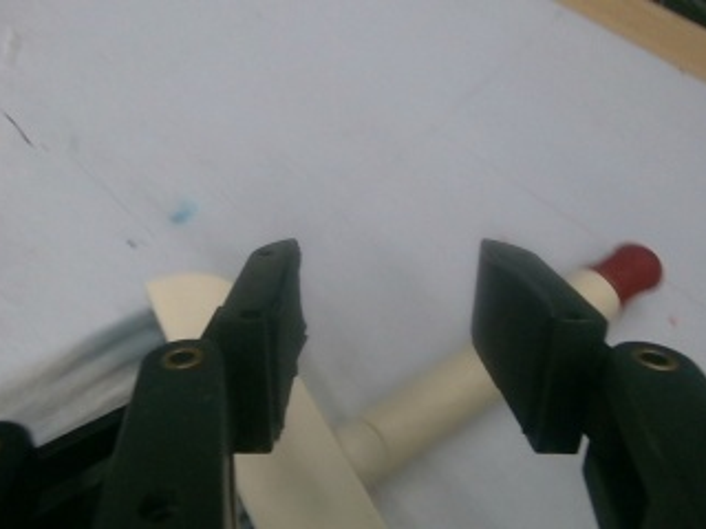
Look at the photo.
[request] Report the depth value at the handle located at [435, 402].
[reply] 16.7 centimetres
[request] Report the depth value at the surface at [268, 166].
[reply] 21.3 centimetres
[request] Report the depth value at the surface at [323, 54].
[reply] 25.4 centimetres
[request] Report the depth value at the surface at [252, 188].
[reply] 20.6 centimetres
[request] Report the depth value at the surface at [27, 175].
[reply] 19.5 centimetres
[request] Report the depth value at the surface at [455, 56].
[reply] 26.7 centimetres
